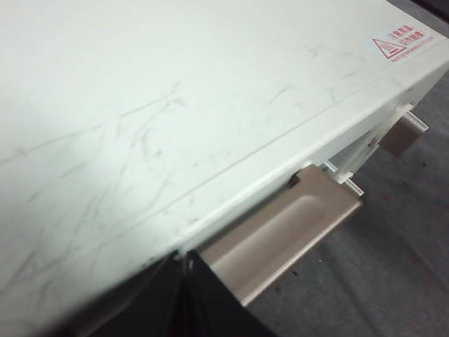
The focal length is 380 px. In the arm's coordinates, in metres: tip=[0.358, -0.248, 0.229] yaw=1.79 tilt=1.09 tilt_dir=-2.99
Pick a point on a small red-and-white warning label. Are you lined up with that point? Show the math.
Small red-and-white warning label: pixel (402, 45)
Going straight down, the gripper lands at: (187, 263)
Gap right in the image ≈ 0.125 m
Gap up in the image ≈ 0.141 m
Image right, in the arm's axes = (cos(yaw), sin(yaw)) = (cos(1.79), sin(1.79)) = (-0.217, 0.976)
Image up, in the arm's axes = (-sin(yaw), cos(yaw)) = (-0.976, -0.217)
Move = gap right · image right + gap up · image up = 0.125 · (-0.217, 0.976) + 0.141 · (-0.976, -0.217) = (-0.165, 0.091) m
New position = tip + move = (0.358, -0.248) + (-0.165, 0.091) = (0.193, -0.157) m
Distance to move = √((-0.165)² + 0.091²) = 0.188 m
Lined up (within 0.02 m)? 0.188 ≥ 0.02, so no
